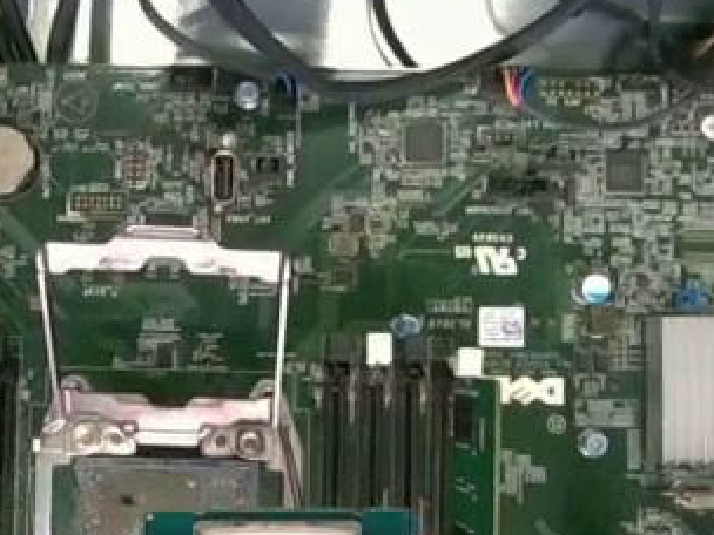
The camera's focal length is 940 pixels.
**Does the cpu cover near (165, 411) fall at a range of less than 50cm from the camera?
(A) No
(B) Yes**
(B)

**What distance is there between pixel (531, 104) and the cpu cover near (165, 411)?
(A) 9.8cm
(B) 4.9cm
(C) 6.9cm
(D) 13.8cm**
(D)

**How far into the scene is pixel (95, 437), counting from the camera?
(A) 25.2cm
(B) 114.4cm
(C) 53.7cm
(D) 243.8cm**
(A)

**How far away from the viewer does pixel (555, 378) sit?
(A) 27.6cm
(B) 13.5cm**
(A)

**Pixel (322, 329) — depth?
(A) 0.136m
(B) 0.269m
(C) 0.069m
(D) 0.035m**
(B)

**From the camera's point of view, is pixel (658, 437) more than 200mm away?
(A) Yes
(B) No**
(A)

